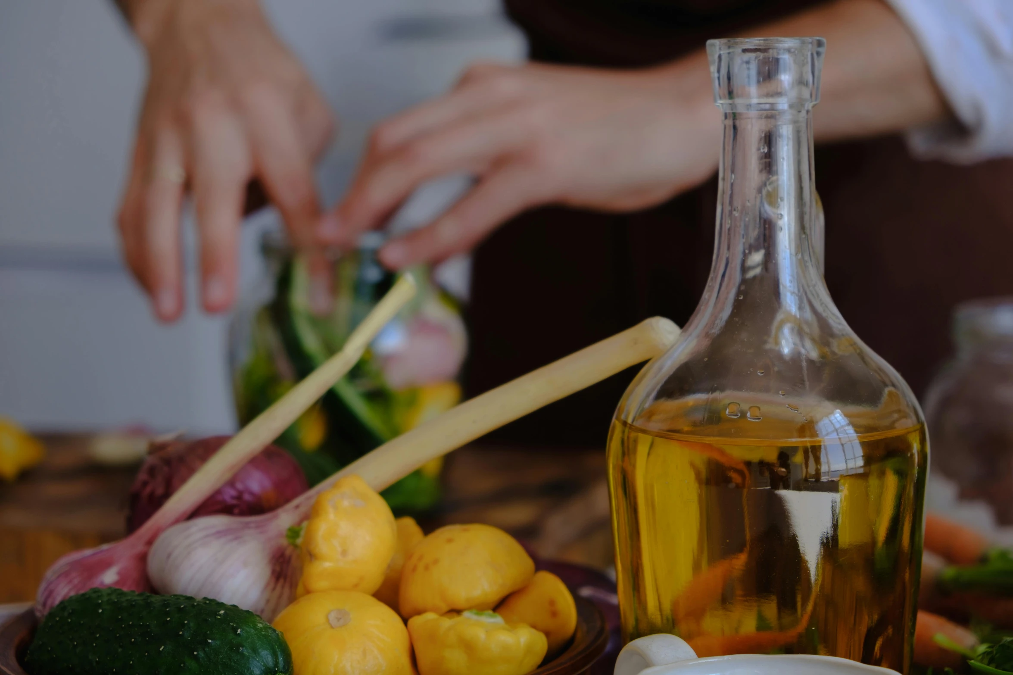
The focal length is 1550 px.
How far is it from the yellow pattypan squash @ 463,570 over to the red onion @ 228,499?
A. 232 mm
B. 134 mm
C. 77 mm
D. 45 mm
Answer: B.
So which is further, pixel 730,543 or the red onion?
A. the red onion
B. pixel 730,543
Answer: A.
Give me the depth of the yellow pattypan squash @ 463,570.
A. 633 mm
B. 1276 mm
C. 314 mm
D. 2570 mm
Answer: A.
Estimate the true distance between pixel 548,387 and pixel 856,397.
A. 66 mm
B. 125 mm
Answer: B.
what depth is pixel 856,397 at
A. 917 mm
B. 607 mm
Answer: B.
